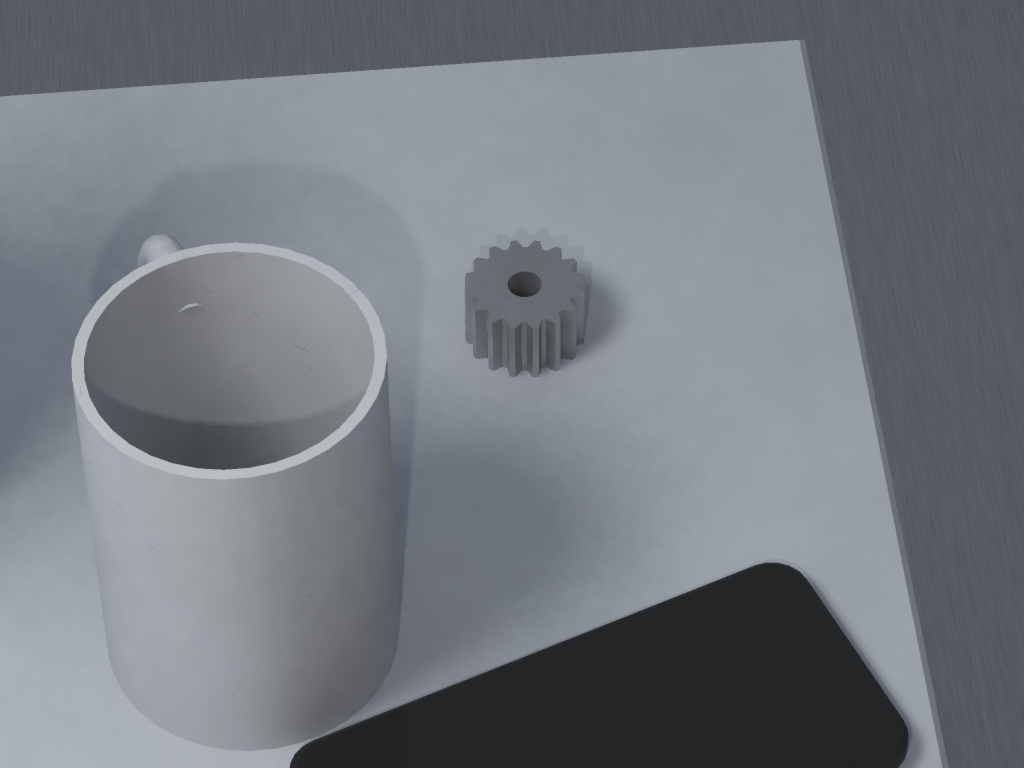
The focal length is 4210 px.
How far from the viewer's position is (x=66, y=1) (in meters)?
2.303

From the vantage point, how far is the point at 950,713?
1981 millimetres

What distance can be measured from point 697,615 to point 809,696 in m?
0.039

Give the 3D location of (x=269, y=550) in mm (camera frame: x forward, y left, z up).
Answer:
(1024, 59, -41)

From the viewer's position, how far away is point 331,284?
3.429 feet

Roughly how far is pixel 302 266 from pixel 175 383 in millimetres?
56

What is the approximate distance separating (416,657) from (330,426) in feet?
0.217

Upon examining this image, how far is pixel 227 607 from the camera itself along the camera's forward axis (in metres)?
1.039

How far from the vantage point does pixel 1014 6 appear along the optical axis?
2.295 meters

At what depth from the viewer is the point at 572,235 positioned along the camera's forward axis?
3.946 ft

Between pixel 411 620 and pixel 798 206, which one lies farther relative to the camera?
pixel 798 206

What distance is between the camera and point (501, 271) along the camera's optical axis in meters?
1.166

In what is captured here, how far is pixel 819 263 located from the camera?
1195 millimetres

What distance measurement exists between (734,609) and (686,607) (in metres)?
0.013

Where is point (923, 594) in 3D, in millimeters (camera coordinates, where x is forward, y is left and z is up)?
(2028, -198, -101)

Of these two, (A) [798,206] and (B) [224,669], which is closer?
(B) [224,669]

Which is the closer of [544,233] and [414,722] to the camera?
[414,722]
